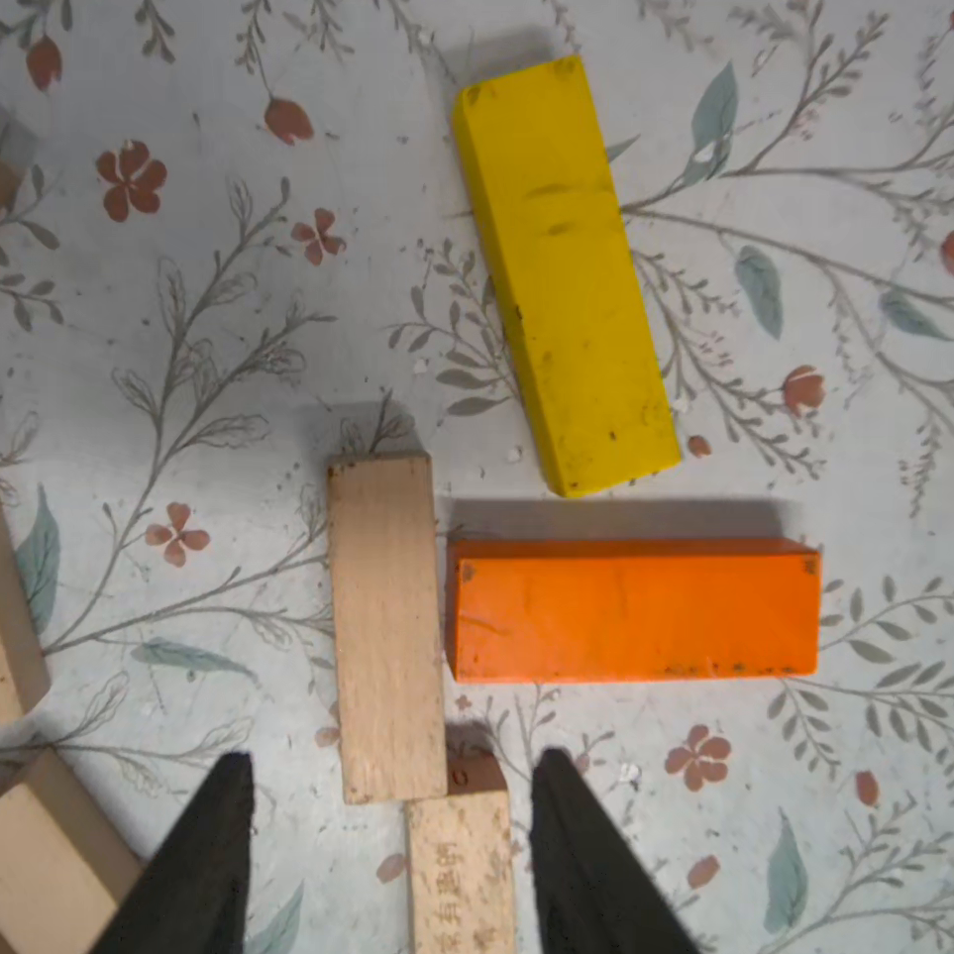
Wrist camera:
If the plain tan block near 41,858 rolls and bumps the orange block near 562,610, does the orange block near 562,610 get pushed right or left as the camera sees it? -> Right.
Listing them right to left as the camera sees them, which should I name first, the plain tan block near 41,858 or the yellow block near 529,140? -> The yellow block.
